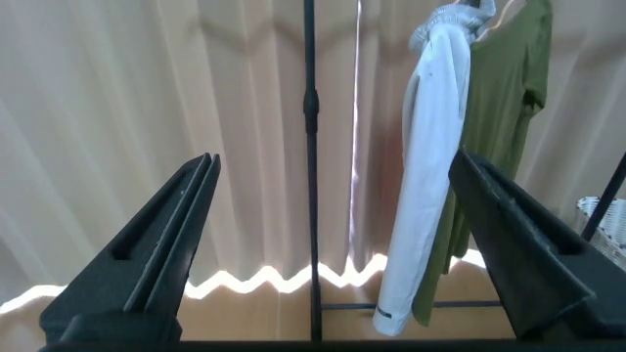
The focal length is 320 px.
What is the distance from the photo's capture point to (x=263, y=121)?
863 millimetres

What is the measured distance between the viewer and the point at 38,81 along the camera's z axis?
30.91 inches

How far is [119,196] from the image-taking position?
3.210 ft

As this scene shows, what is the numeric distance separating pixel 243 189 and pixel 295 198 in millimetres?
166

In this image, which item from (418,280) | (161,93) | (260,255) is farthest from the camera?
(260,255)

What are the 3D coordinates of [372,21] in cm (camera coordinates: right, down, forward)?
(14.3, -36.5, 74.1)

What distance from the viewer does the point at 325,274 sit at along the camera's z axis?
119.2 cm

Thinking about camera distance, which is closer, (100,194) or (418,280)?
(418,280)

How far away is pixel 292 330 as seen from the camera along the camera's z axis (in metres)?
1.034

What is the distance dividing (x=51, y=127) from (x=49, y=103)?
0.073 meters

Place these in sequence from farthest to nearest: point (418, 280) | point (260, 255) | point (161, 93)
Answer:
1. point (260, 255)
2. point (161, 93)
3. point (418, 280)

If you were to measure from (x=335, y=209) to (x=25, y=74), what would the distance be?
2.946 ft

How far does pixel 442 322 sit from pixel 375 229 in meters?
0.386

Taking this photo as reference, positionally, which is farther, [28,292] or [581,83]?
[28,292]

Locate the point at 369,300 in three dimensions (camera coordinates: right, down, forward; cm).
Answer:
(21.1, 45.0, 114.4)

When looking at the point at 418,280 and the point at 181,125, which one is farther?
the point at 181,125

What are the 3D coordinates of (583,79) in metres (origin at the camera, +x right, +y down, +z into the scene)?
(0.736, -0.262, 0.847)

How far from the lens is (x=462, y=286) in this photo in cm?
114.9

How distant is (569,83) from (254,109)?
856 millimetres

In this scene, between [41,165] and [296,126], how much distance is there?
29.84 inches

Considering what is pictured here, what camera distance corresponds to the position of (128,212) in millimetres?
1012

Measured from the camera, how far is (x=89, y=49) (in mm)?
746

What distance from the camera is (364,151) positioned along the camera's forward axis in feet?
2.988
